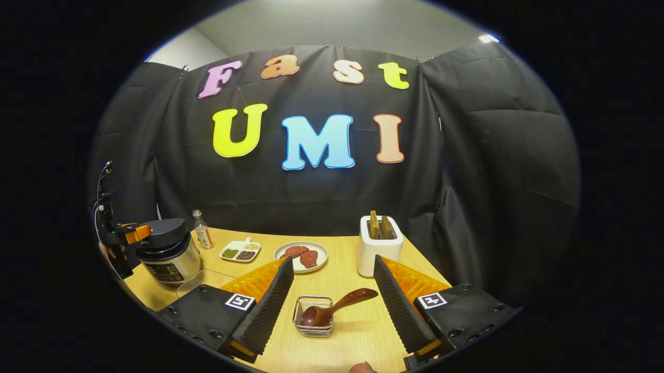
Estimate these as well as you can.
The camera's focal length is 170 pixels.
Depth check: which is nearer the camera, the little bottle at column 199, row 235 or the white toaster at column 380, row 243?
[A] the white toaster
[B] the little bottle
A
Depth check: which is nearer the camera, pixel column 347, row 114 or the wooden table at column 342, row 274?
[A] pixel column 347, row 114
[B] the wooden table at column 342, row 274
B
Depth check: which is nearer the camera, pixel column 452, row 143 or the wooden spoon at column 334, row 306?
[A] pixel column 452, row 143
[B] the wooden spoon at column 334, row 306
B
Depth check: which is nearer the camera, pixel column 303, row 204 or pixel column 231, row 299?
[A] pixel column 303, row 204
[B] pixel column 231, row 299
B
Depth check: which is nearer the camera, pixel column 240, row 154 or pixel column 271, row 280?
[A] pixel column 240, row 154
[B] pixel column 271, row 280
B
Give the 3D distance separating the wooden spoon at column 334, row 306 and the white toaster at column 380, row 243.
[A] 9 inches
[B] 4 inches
A
